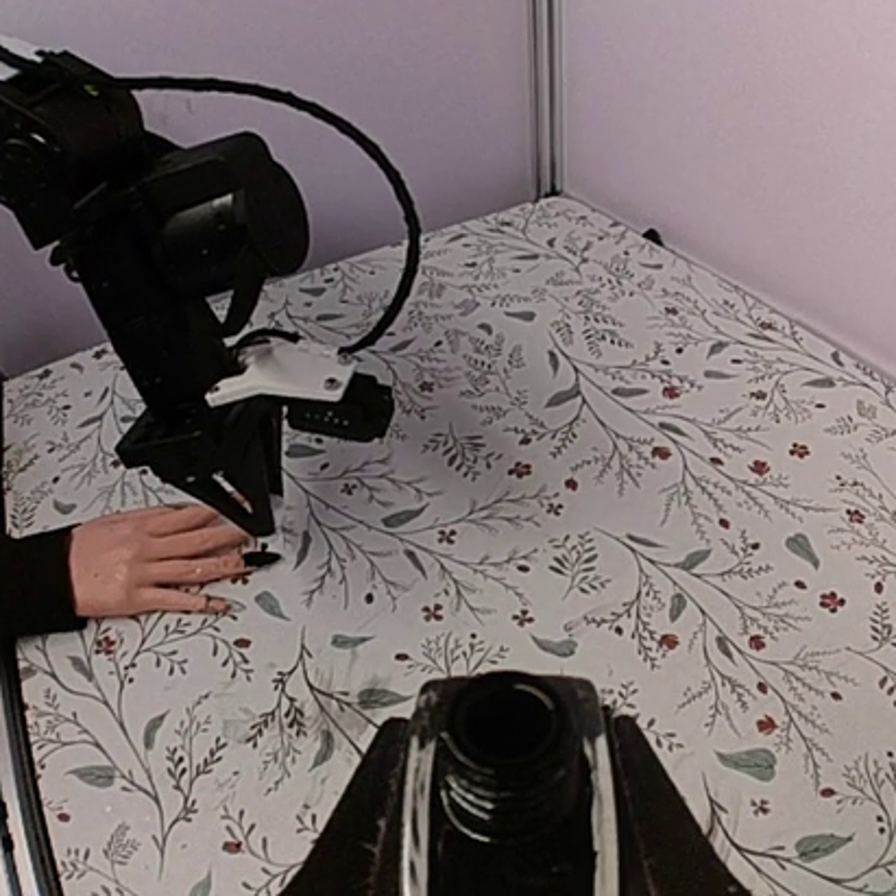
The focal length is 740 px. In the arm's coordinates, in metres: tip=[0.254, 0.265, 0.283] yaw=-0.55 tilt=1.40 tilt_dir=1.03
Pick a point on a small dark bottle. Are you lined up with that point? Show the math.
Small dark bottle: at (509, 748)
Spot straight below the gripper: (509, 748)
Offset right in the picture ≈ 0.000 m
Offset up in the picture ≈ -0.008 m
Picture right, in the arm's axes = (cos(yaw), sin(yaw)) = (cos(-0.55), sin(-0.55)) = (0.853, -0.523)
Picture up, in the arm's axes = (-sin(yaw), cos(yaw)) = (0.523, 0.853)
Move = offset right × picture right + offset up × picture up = 0.000 × (0.853, -0.523) + (-0.008) × (0.523, 0.853) = (-0.004, -0.007) m
Target = tip + move = (0.254, 0.265) + (-0.004, -0.007) = (0.250, 0.258) m
Length of the move = √((-0.004)² + (-0.007)²) = 0.008 m
Lined up (within 0.02 m)? 0.008 < 0.02, so yes
